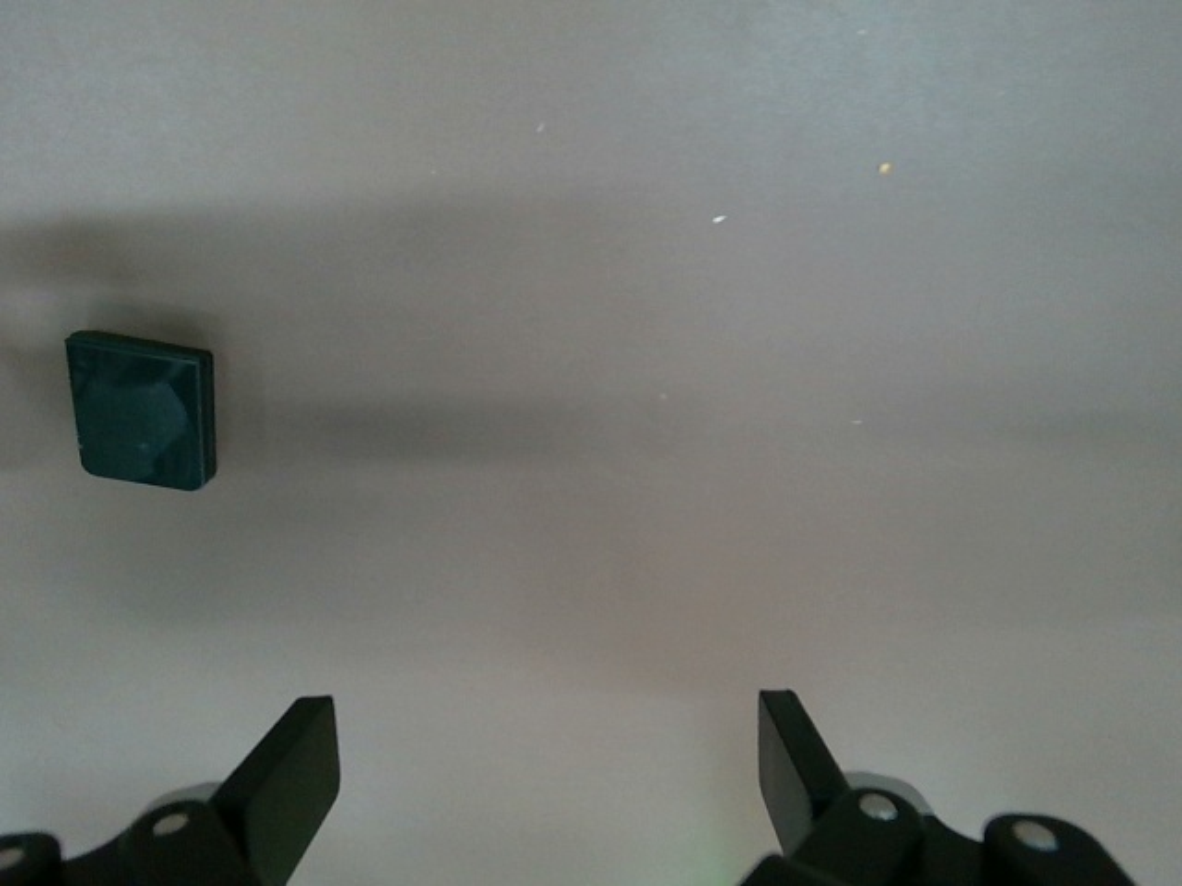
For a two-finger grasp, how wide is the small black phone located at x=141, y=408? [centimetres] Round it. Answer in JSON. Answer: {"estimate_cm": 8}
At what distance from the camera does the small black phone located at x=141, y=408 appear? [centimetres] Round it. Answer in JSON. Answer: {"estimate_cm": 40}
